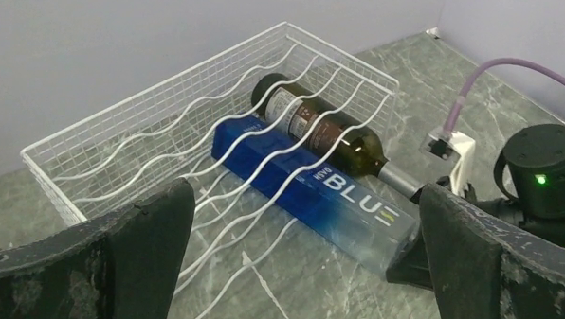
> Depth estimate for the dark green wine bottle at (324,131), please. Report lengths in m.
0.549
> By what amount is pixel (101,66) deeper than pixel (338,282) in m?
0.080
> Between pixel (274,201) and pixel (406,28), which is further from where the shot was taken?
pixel (406,28)
> How far back from the lens is pixel (231,208) in m?
0.549
> Can you tell how far the rack at (279,192) is from the camera in m?
0.497
> Estimate how far from the lens pixel (162,13) is. Report lengths in m.
0.555
> What distance separates pixel (297,256) from the camera in m?
0.503
